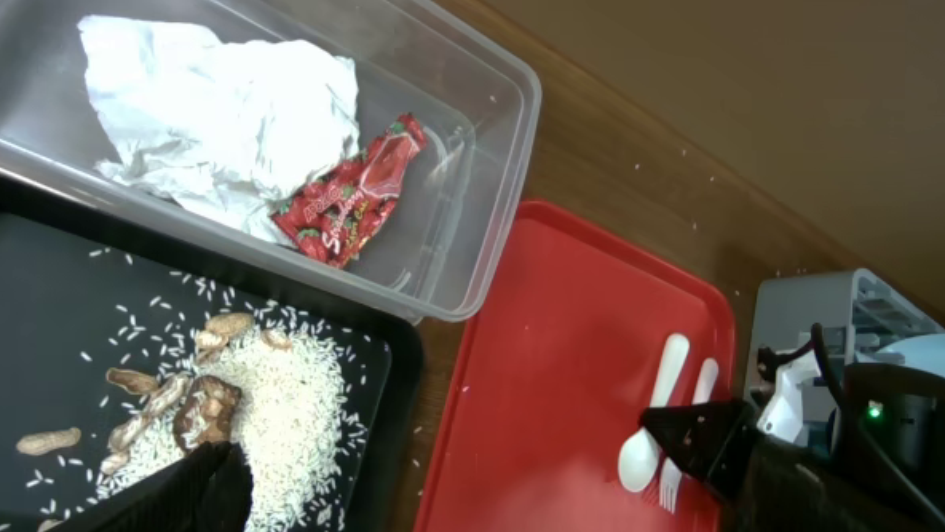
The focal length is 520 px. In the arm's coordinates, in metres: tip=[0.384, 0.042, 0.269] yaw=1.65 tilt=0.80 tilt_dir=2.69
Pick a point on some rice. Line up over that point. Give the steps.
Rice: at (281, 395)
Going straight down, the gripper lands at: (296, 415)
Gap right in the picture ~ -0.011 m
Gap up in the picture ~ 0.012 m
Picture right, in the arm's axes = (cos(yaw), sin(yaw)) = (cos(1.65), sin(1.65)) = (-0.079, 0.997)
Picture up, in the arm's axes = (-sin(yaw), cos(yaw)) = (-0.997, -0.079)
Move = gap right * picture right + gap up * picture up = -0.011 * (-0.079, 0.997) + 0.012 * (-0.997, -0.079) = (-0.011, -0.012) m
Goal = tip + move = (0.384, 0.042) + (-0.011, -0.012) = (0.373, 0.030) m
Distance to move = sqrt((-0.011)**2 + (-0.012)**2) = 0.016 m
Lined up to begin with (within 0.02 m)? 0.016 < 0.02, so yes
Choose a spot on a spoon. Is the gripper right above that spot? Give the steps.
Spoon: at (639, 462)
Going straight down, the gripper lands at: (296, 415)
Gap right in the picture ~ 0.285 m
Gap up in the picture ~ -0.043 m
Picture right, in the arm's axes = (cos(yaw), sin(yaw)) = (cos(1.65), sin(1.65)) = (-0.079, 0.997)
Picture up, in the arm's axes = (-sin(yaw), cos(yaw)) = (-0.997, -0.079)
Move = gap right * picture right + gap up * picture up = 0.285 * (-0.079, 0.997) + (-0.043) * (-0.997, -0.079) = (0.020, 0.288) m
Goal = tip + move = (0.384, 0.042) + (0.020, 0.288) = (0.404, 0.330) m
Distance to move = sqrt(0.020**2 + 0.288**2) = 0.289 m
Lined up (within 0.02 m)? 0.289 >= 0.02, so no
